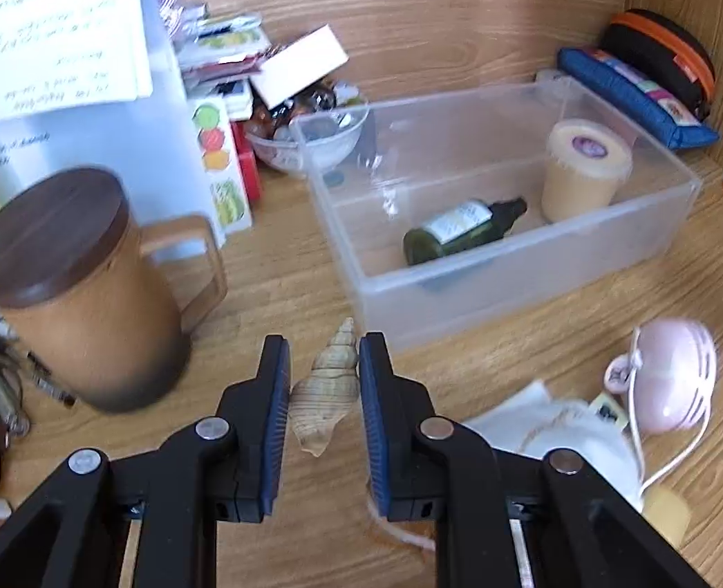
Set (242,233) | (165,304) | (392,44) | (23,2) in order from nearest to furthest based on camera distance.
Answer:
(23,2) → (165,304) → (242,233) → (392,44)

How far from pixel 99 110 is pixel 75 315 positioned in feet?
0.431

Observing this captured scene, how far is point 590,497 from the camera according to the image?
6.1 centimetres

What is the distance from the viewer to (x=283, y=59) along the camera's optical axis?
273 millimetres

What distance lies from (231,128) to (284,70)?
0.064m

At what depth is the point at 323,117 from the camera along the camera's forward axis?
0.279 m

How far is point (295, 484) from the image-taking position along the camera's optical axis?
196mm

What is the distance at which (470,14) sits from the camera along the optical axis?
1.179 ft

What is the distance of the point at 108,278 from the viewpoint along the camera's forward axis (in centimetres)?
15.6

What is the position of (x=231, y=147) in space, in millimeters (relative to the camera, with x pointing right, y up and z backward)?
(-86, 97, -261)

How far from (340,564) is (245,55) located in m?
0.285

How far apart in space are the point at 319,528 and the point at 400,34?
0.405m

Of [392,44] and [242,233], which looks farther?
[392,44]

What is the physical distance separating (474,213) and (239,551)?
228 millimetres

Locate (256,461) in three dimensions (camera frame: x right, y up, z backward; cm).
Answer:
(-1.9, -3.3, -7.5)

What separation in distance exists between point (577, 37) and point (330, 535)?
1.874 ft

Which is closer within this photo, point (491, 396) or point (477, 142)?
point (491, 396)

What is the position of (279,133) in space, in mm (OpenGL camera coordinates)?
(-60, 119, -296)

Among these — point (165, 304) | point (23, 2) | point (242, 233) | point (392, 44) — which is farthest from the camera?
point (392, 44)

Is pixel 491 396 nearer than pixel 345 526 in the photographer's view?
No

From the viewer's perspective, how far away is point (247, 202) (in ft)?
1.009

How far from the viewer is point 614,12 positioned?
0.396 meters

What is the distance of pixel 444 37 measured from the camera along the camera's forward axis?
1.218ft
